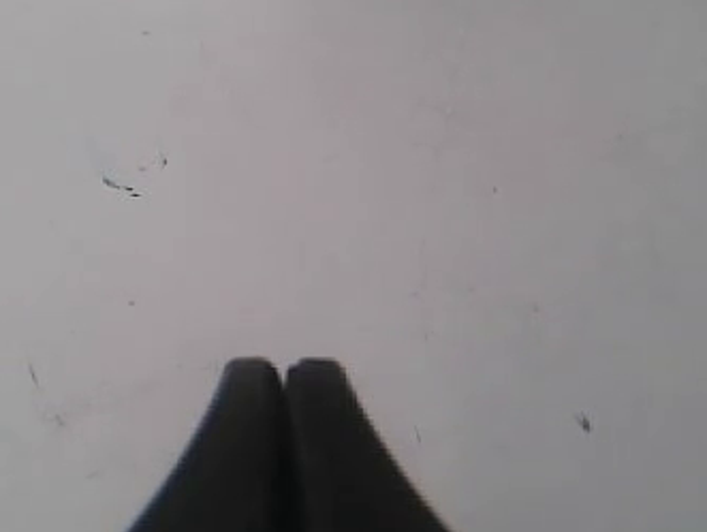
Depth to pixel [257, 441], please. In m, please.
0.10

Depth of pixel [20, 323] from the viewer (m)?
0.28

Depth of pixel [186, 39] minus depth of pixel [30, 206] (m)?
0.06

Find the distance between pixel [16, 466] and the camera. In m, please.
0.25

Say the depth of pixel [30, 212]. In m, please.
0.31

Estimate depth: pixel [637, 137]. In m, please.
0.34

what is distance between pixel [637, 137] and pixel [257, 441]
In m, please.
0.27

